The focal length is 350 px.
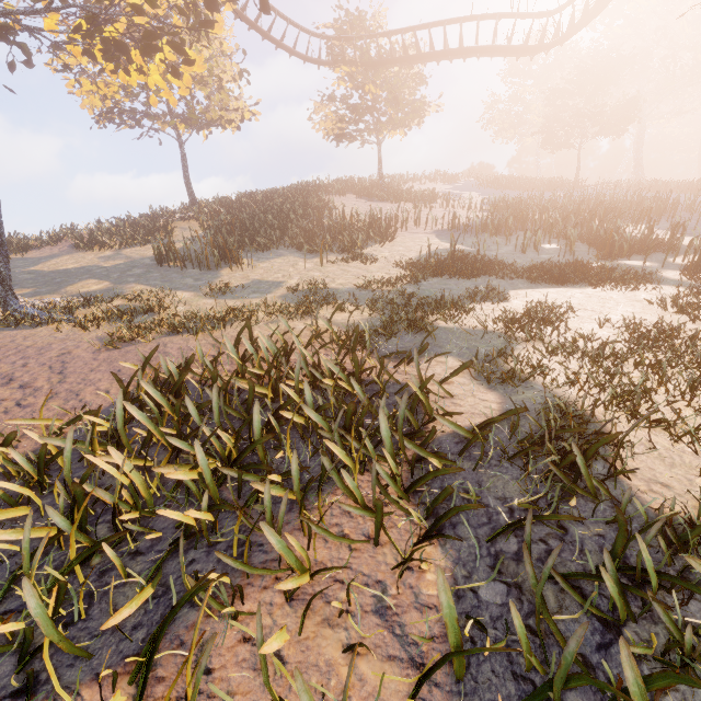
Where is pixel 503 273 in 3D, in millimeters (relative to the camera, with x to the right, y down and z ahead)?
(5211, -2633, 11953)

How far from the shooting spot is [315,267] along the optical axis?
1392cm

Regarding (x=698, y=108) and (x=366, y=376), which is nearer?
(x=366, y=376)

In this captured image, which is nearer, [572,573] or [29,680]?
[29,680]

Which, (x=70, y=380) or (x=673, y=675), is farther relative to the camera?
(x=70, y=380)

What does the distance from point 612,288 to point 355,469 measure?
32.8 feet

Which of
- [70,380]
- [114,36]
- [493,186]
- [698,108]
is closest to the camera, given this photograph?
[70,380]

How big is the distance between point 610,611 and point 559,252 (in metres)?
13.7

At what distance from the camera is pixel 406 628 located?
7.89ft

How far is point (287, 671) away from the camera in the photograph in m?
2.20

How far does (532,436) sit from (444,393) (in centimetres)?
143

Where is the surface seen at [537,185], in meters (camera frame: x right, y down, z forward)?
(19.18, -16.93, 36.00)

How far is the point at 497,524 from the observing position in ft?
10.4

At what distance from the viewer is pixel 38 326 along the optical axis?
8.95m

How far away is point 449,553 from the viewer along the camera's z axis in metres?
2.92

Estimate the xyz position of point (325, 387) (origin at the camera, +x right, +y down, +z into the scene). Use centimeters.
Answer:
(-35, 52, 500)

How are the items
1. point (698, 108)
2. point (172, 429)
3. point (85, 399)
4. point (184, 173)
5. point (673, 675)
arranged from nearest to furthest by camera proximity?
point (673, 675) < point (172, 429) < point (85, 399) < point (184, 173) < point (698, 108)

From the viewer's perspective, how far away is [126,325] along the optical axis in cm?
823

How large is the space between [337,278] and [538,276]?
6.52m

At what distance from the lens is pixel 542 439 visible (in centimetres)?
410

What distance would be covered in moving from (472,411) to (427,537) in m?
2.39

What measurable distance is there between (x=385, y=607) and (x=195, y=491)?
194 cm

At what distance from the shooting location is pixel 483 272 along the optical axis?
12320 mm
